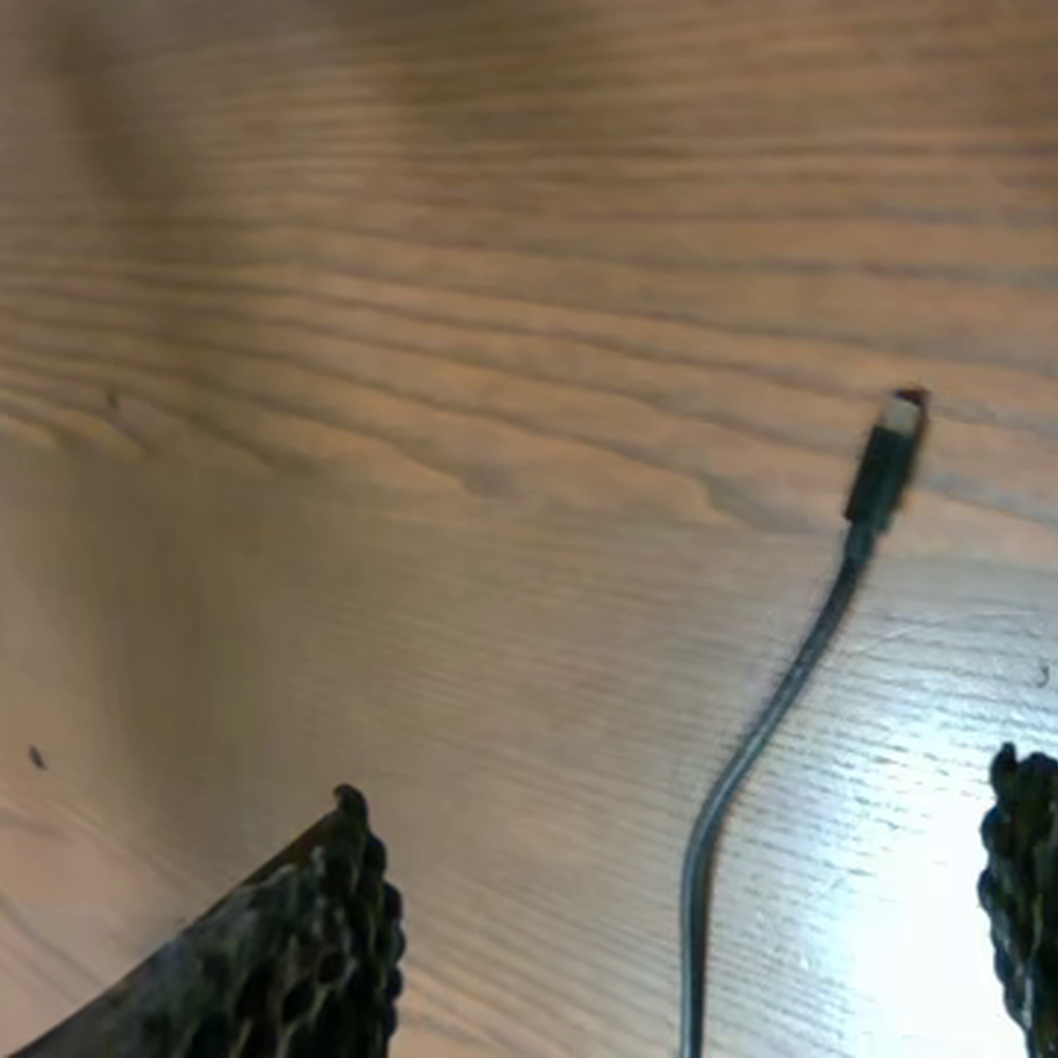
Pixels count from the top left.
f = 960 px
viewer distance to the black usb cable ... 0.215 m.
